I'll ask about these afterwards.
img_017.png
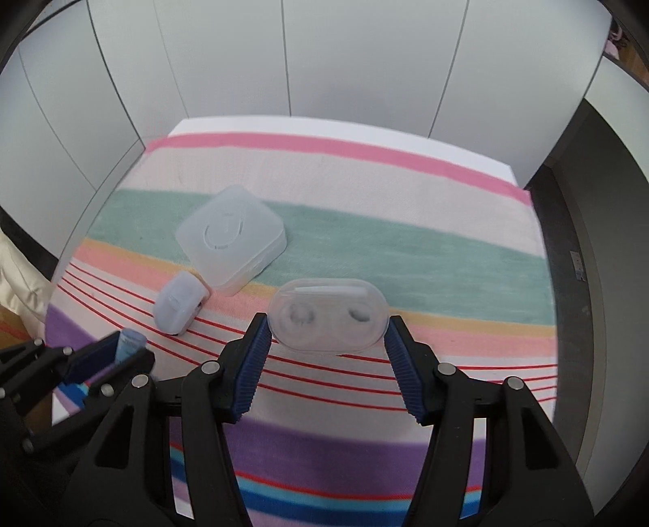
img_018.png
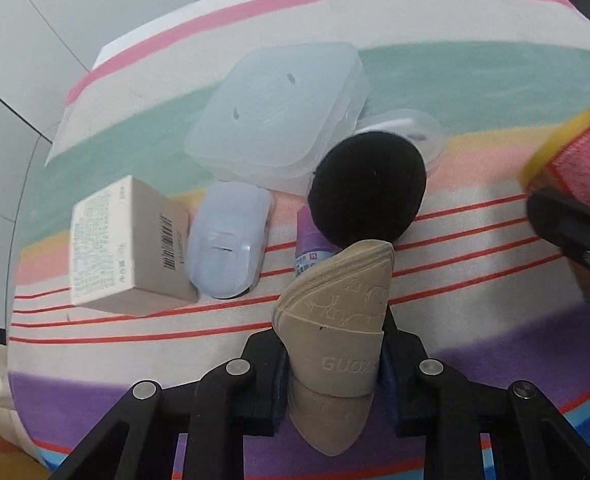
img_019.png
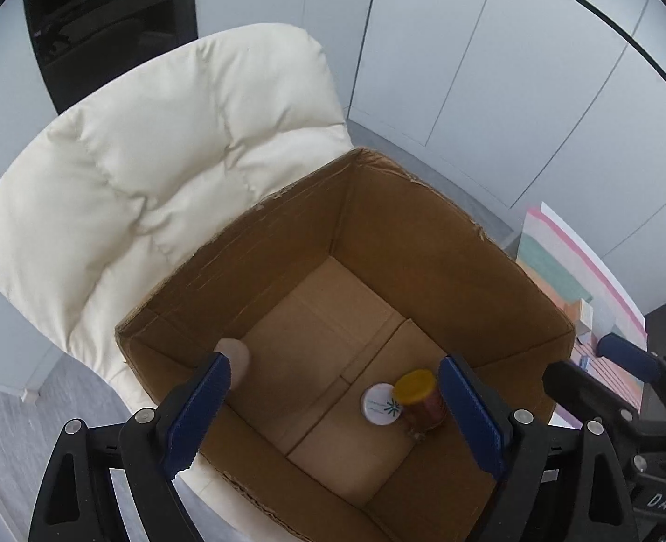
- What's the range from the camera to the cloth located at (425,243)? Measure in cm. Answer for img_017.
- 21.3 cm
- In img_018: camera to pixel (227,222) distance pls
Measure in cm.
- 14.8 cm
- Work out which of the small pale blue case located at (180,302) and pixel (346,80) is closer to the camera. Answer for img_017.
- the small pale blue case located at (180,302)
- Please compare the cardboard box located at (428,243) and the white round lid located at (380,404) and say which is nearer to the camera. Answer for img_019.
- the cardboard box
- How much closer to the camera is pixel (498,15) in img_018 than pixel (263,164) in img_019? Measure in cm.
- 20.4 cm
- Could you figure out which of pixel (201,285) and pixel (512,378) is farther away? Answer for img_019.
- pixel (512,378)
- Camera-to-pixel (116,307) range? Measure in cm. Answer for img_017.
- 17.5 cm
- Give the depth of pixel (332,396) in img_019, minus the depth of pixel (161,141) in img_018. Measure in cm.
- 16.0 cm
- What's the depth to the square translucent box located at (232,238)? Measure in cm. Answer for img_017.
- 17.5 cm
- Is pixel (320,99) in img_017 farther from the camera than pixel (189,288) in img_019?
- yep
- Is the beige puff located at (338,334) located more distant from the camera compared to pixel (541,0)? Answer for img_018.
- nope
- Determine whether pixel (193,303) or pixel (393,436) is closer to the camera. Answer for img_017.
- pixel (393,436)
